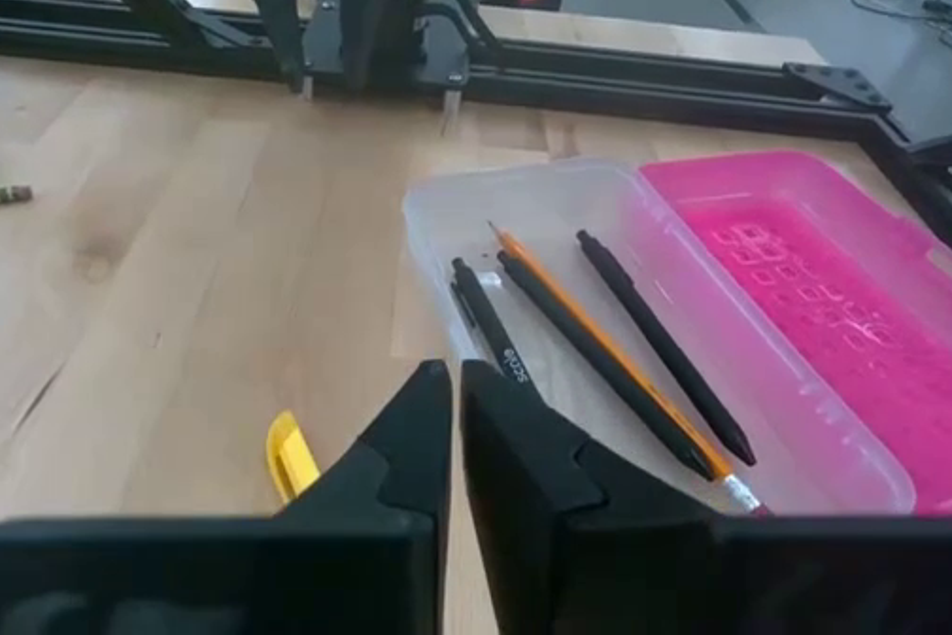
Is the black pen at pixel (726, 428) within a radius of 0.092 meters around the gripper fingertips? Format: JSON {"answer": false}
